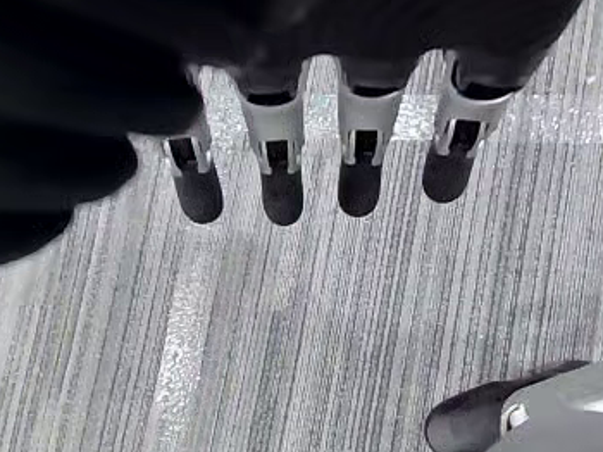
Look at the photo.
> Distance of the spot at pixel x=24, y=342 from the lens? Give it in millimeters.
660
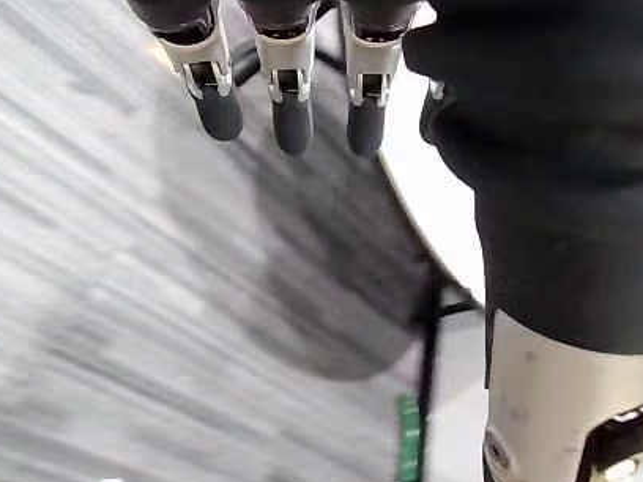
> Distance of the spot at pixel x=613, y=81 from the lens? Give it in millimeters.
47
